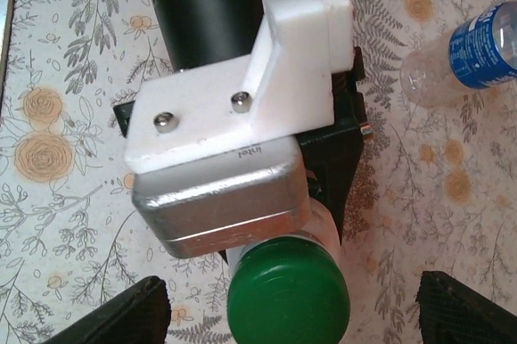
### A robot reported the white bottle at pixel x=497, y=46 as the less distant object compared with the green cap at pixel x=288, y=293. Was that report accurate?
no

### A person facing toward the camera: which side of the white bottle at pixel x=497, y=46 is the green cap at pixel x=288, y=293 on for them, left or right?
right

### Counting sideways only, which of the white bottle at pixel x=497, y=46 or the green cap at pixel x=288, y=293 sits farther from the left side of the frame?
the white bottle

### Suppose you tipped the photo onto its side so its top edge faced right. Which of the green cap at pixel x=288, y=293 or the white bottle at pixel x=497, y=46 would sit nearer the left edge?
the green cap

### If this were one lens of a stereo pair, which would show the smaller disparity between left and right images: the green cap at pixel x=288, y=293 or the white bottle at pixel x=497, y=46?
the white bottle

